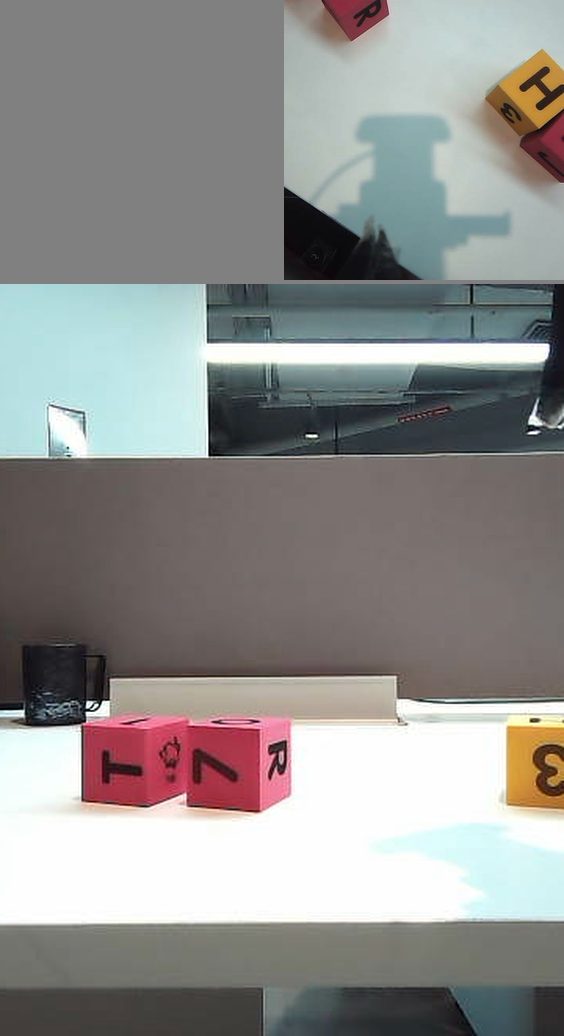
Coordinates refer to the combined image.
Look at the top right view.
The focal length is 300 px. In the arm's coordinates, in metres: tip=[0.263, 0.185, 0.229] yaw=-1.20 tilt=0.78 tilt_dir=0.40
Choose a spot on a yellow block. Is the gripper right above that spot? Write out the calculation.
Yellow block: at (535, 92)
Spot straight below the gripper: (403, 205)
Error right in the picture ≈ 0.110 m
Error up in the picture ≈ 0.097 m
Picture right, in the arm's axes = (cos(yaw), sin(yaw)) = (cos(-1.20), sin(-1.20)) = (0.362, -0.932)
Picture up, in the arm's axes = (-sin(yaw), cos(yaw)) = (0.932, 0.362)
Move = error right * picture right + error up * picture up = 0.110 * (0.362, -0.932) + 0.097 * (0.932, 0.362) = (0.130, -0.067) m
New position = tip + move = (0.263, 0.185) + (0.130, -0.067) = (0.393, 0.118) m
Length of the move = sqrt(0.130^2 + (-0.067)^2) = 0.146 m
Lined up (within 0.02 m)? 0.146 >= 0.02, so no
